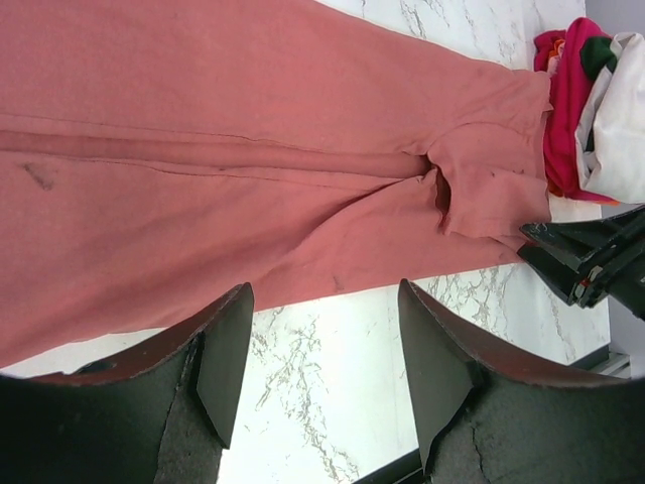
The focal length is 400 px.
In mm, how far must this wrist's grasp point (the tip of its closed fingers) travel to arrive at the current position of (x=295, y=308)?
170

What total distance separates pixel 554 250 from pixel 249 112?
34.8cm

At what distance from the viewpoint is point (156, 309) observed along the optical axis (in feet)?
0.83

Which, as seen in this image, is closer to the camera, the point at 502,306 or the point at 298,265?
the point at 298,265

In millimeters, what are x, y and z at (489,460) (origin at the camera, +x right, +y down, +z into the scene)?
(28, 38, 69)

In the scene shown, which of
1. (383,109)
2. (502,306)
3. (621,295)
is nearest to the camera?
(383,109)

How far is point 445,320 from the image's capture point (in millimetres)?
105

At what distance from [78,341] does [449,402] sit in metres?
0.22

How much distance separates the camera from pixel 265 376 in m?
0.30

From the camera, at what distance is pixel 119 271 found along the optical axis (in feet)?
0.79

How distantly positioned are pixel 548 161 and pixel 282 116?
39.0 centimetres

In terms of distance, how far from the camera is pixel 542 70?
21.41 inches

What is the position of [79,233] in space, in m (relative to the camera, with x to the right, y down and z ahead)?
(-0.147, -0.006, 0.230)

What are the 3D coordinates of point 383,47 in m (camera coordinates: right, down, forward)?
(0.054, -0.190, 0.381)

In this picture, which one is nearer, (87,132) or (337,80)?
(87,132)

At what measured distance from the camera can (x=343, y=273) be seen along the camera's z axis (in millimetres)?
338

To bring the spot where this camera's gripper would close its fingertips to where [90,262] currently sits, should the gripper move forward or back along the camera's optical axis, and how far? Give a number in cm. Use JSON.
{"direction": "forward", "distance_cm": 8.3}

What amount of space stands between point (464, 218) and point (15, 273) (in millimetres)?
362

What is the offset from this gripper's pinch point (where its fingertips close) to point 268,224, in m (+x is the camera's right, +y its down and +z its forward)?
(-0.044, -0.033, 0.152)

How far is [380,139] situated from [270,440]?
0.900 ft

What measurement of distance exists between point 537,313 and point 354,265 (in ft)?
1.08

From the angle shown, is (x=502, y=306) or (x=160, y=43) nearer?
(x=160, y=43)

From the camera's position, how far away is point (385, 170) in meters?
0.38

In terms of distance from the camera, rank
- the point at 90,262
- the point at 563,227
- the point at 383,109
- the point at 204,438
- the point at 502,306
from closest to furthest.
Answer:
the point at 204,438 → the point at 90,262 → the point at 383,109 → the point at 563,227 → the point at 502,306

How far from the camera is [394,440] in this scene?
1.213ft

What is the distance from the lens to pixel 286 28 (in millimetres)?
319

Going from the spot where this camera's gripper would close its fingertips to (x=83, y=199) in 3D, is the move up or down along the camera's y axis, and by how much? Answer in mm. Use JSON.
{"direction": "up", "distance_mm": 45}
